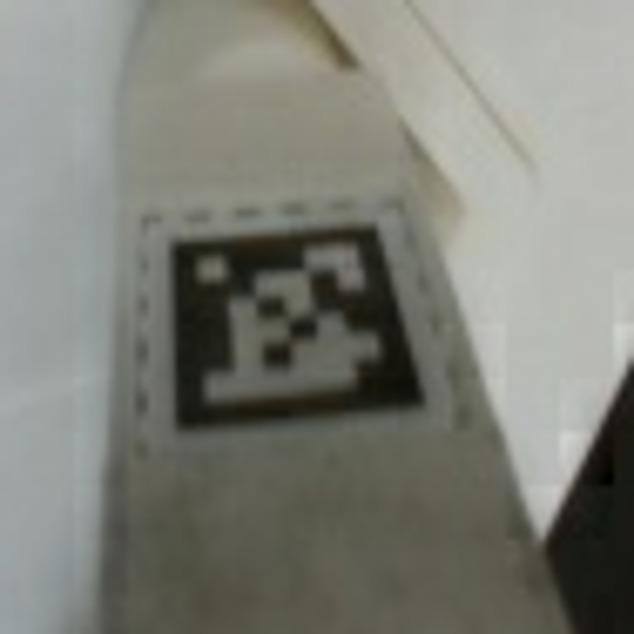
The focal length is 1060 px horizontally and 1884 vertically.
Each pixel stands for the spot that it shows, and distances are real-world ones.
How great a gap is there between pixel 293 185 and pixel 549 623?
0.037m

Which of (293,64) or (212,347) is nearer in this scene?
(212,347)

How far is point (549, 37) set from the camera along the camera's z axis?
133mm

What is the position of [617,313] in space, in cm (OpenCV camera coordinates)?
(3.9, 0.0, 14.4)

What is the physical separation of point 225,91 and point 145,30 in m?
0.030

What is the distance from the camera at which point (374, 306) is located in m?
0.088

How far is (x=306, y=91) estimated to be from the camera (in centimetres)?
12.5

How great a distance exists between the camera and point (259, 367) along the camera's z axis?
8.3 cm

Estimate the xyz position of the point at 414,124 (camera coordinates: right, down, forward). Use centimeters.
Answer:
(1.2, -1.3, 13.2)

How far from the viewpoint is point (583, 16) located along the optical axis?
0.133 metres

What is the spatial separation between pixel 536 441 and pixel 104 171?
6.4cm

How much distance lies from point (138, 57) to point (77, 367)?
30 millimetres

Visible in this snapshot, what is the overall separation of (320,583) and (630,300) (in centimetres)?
8.5

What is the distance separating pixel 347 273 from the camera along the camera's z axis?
0.298 feet

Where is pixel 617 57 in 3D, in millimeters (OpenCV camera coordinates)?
(37, -18, 135)

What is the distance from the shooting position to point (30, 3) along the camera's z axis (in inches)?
5.67

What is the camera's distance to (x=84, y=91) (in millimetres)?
148

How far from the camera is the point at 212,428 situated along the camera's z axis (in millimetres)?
78

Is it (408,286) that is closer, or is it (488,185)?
(408,286)

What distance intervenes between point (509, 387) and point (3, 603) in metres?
0.079

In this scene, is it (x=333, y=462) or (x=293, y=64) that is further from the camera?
(x=293, y=64)
